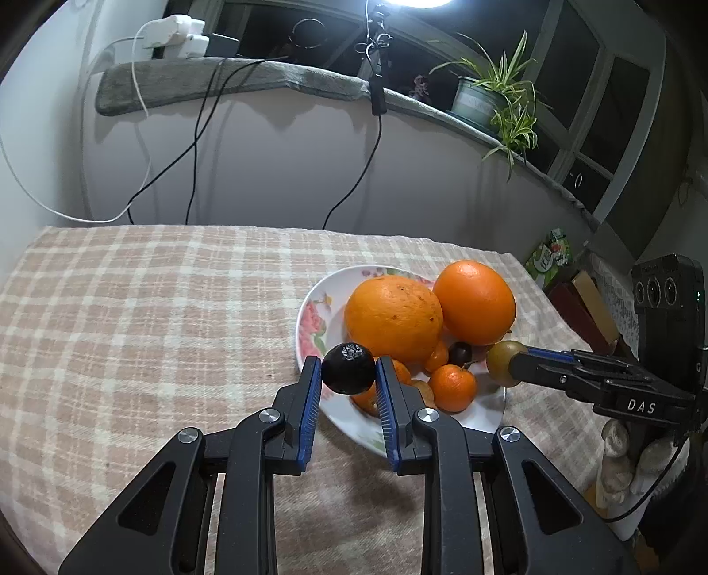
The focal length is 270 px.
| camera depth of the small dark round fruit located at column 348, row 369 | 12 cm. |
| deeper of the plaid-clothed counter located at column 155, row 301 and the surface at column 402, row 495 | The plaid-clothed counter located at column 155, row 301. |
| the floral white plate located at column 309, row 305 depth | 20 cm. |
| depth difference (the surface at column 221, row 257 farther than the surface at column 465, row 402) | 7 cm. |
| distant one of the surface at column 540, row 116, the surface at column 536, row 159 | The surface at column 536, row 159. |
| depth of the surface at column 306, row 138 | 38 cm. |
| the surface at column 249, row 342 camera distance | 20 cm. |
